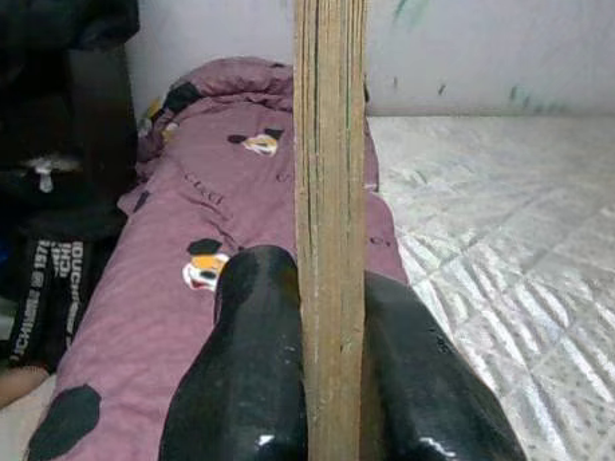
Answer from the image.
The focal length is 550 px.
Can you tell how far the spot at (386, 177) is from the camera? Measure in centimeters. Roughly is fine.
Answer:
108 cm from the camera.
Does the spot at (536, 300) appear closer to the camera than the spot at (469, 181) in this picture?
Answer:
yes
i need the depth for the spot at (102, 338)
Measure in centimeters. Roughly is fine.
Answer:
Roughly 64 cm.
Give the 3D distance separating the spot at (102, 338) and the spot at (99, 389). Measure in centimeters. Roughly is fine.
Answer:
I'd say 9 cm.
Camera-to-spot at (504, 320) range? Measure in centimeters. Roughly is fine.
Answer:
70 cm.
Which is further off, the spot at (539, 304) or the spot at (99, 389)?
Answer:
The spot at (539, 304) is further.
